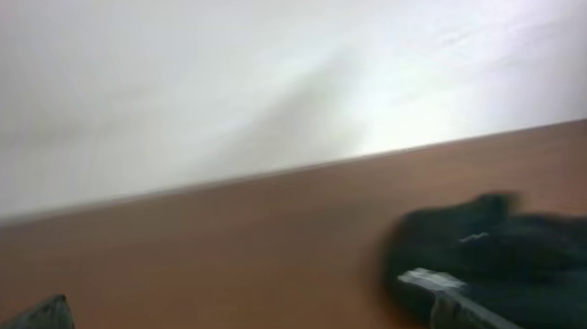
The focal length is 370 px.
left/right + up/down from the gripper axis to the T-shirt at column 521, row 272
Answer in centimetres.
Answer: right 27.9 centimetres, then down 18.2 centimetres
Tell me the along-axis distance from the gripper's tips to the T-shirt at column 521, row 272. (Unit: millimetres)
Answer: 231 millimetres
